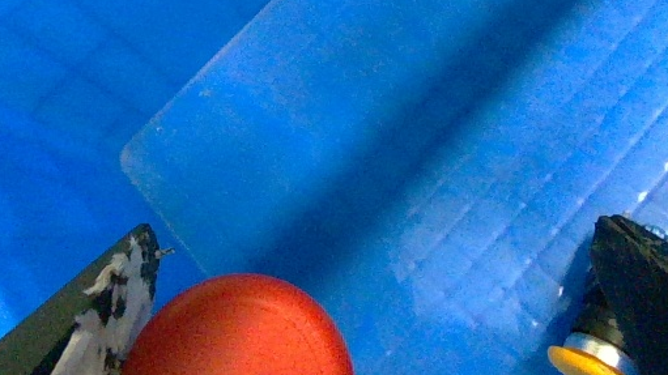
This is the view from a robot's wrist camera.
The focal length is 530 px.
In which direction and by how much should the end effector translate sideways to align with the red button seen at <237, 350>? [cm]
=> Left: 2.3 centimetres.
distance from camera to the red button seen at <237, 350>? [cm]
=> 7.9 centimetres.
